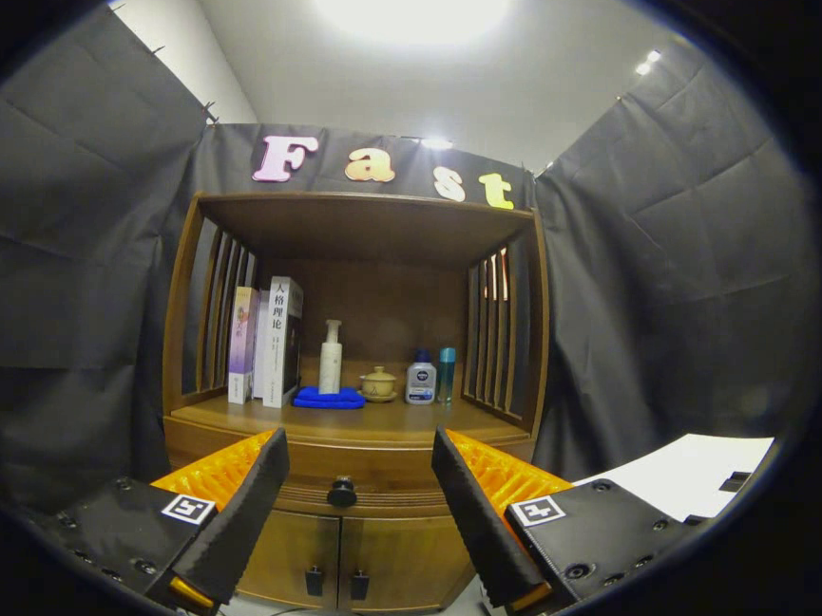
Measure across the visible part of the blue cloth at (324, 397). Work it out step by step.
Actual size ~ 13.0 cm
Opposite edges: (296, 396), (364, 399)
Apparent size = sqrt((364 - 296)**2 + (399 - 396)**2) = 68 px
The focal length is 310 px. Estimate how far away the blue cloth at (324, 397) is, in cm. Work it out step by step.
Depth = focal length * actual size / apparent size = 310 * 13.0 / 68 = 59.3 cm
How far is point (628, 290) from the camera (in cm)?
87.5
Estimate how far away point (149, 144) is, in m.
0.806
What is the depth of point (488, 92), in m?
1.687
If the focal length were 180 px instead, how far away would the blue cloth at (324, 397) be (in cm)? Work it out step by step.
Depth = focal length * actual size / apparent size = 180 * 13.0 / 68 = 34.4 cm
